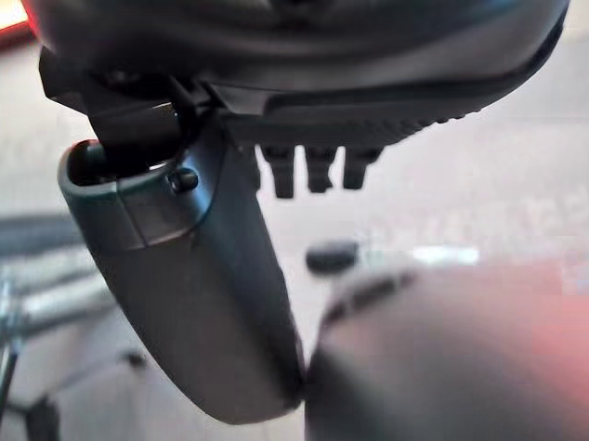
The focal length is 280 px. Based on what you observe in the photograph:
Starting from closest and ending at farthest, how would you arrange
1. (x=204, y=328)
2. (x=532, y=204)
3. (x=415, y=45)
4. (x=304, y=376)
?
(x=415, y=45)
(x=204, y=328)
(x=304, y=376)
(x=532, y=204)

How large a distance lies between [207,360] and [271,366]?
0.065 ft

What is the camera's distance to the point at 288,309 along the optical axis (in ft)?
0.288

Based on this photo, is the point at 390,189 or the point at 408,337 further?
the point at 390,189

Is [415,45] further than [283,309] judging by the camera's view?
No

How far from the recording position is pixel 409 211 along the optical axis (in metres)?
0.593

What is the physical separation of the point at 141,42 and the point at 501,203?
0.708 meters

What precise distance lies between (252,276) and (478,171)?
0.677 meters

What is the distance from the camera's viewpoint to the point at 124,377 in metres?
0.574

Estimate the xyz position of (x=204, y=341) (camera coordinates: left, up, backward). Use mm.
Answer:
(24, -32, -74)

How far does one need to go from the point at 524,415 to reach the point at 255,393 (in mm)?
71

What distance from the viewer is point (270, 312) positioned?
7.9 cm

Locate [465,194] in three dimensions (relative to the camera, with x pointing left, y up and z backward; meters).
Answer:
(-0.360, 0.054, -0.594)

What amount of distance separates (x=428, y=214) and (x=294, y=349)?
574 millimetres

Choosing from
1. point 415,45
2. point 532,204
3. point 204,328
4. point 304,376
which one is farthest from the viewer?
point 532,204

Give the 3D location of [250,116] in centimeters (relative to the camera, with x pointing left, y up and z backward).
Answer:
(1.0, 2.4, -6.7)

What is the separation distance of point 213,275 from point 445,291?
103mm

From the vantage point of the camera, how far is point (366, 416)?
0.099m

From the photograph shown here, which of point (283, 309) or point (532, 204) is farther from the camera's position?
point (532, 204)

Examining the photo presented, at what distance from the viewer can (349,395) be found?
105 mm

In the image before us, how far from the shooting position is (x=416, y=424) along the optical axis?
0.095 metres

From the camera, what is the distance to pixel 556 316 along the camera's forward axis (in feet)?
0.328

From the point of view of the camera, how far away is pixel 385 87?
5.9cm
